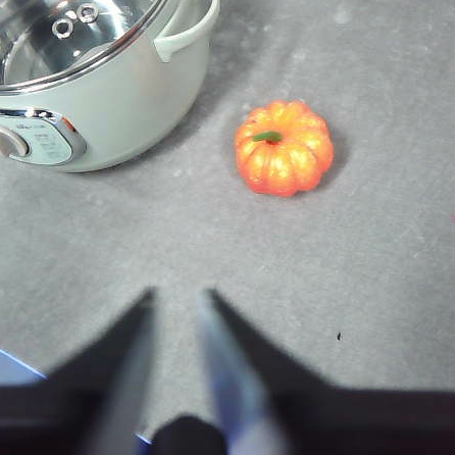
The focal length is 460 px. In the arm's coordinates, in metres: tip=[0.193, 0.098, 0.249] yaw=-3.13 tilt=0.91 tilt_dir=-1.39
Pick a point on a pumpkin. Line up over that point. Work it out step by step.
Pumpkin: at (285, 148)
Spot straight below the gripper: (243, 404)
Gap right in the image ≈ 0.048 m
Gap up in the image ≈ 0.180 m
Image right, in the arm's axes = (cos(yaw), sin(yaw)) = (cos(-3.13), sin(-3.13)) = (-1.000, -0.012)
Image up, in the arm's axes = (-sin(yaw), cos(yaw)) = (0.012, -1.000)
Move = gap right × image right + gap up × image up = 0.048 × (-1.000, -0.012) + 0.180 × (0.012, -1.000) = (-0.046, -0.181) m
New position = tip + move = (0.193, 0.098) + (-0.046, -0.181) = (0.147, -0.083) m
Distance to move = √((-0.046)² + (-0.181)²) = 0.187 m
Lined up already (within 0.02 m)? 0.187 ≥ 0.02, so no
